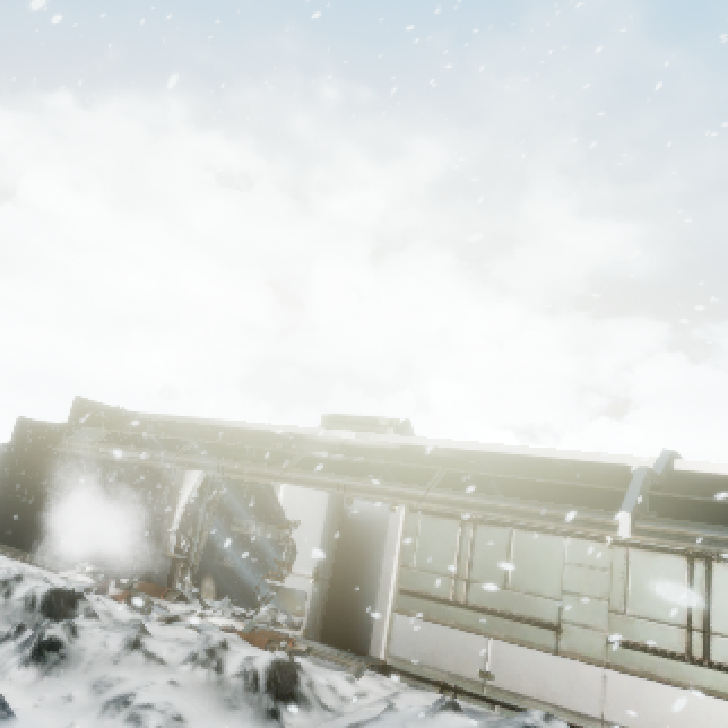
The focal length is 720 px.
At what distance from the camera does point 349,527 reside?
14.6m

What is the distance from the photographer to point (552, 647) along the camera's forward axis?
1189cm

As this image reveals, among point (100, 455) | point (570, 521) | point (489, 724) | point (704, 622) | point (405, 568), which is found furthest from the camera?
point (100, 455)

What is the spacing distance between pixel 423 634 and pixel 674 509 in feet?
18.3

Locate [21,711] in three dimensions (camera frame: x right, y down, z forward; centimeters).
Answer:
(-470, 471, 991)

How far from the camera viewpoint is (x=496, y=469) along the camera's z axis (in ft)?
51.4

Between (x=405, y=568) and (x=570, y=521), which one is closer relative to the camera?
(x=570, y=521)

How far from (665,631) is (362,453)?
26.0 ft

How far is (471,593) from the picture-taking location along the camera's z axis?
503 inches

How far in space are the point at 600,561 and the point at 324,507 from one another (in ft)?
17.2

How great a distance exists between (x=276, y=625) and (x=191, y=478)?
366 cm

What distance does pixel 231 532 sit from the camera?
2697 cm

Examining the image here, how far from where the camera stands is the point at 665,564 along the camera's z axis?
449 inches

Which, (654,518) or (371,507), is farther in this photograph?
(371,507)

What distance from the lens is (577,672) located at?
38.1 ft

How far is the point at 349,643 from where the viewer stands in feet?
45.5

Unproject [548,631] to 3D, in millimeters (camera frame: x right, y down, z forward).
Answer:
(2794, 4142, 11983)

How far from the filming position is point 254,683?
10698mm

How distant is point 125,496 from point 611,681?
38.6ft

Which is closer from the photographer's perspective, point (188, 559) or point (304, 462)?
point (188, 559)

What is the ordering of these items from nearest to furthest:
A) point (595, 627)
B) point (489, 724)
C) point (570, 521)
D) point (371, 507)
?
point (489, 724) < point (595, 627) < point (570, 521) < point (371, 507)

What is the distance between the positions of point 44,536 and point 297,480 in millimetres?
8207

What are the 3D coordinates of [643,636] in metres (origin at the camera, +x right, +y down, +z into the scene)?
(3.98, 3.92, 11.30)
